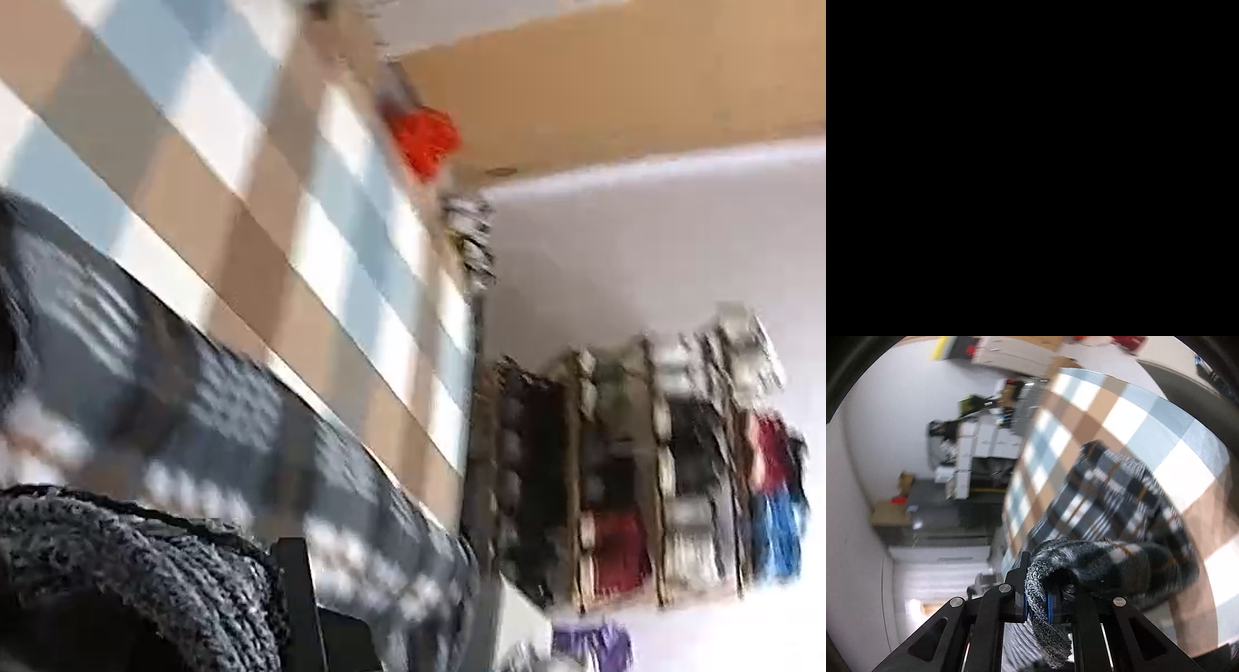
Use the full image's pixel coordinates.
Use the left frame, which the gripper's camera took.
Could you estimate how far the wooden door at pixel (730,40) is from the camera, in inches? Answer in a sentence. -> The distance from the camera to the wooden door at pixel (730,40) is 64.3 inches.
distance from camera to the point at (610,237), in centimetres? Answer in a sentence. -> The point at (610,237) has a depth from the camera of 206.7 centimetres.
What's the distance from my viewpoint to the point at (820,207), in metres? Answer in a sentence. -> The camera sees the point at (820,207) at a depth of 1.860 metres.
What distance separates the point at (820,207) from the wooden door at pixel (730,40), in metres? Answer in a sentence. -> The segment joining the point at (820,207) and the wooden door at pixel (730,40) has a length of 0.594 metres.
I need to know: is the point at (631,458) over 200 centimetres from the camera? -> no
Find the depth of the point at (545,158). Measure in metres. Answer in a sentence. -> The camera sees the point at (545,158) at a depth of 2.096 metres.
